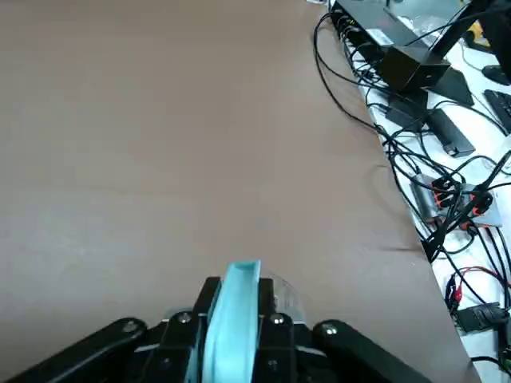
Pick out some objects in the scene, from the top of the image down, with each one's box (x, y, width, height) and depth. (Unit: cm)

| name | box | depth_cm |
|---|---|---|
| black computer mouse | [481, 65, 30, 20] | 101.8 |
| red cable | [454, 266, 57, 37] | 50.1 |
| black power adapter | [454, 302, 55, 31] | 48.2 |

